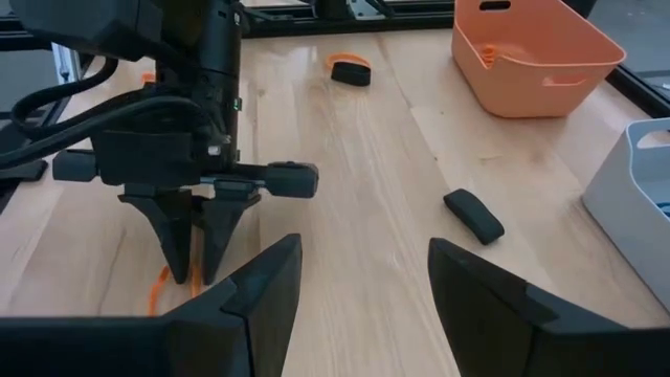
Input: Give the horizontal offset in the image from the fingertips to the grey basket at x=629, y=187. I need it in cm. Just the number. Count right as positive.
Output: 22.7
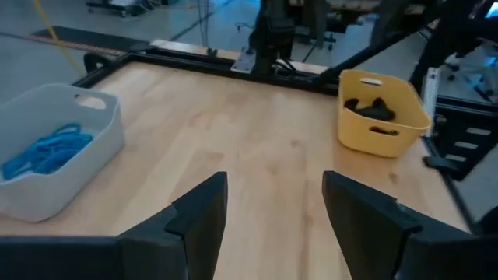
Input: Give the horizontal offset in the image from the fingertips to the yellow basket at x=381, y=138. I need it in cm. Just the number. Positive means right.
Output: 21.1
